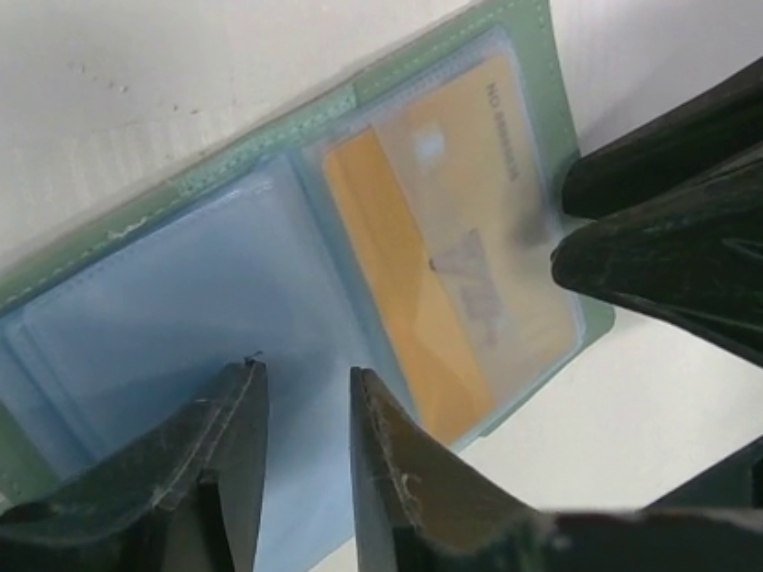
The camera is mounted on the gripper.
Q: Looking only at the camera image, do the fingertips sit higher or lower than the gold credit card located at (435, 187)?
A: lower
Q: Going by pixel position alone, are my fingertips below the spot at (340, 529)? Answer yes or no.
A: no
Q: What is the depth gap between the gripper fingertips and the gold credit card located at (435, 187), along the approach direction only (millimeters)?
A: 45
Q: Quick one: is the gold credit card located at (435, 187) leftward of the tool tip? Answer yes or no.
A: no
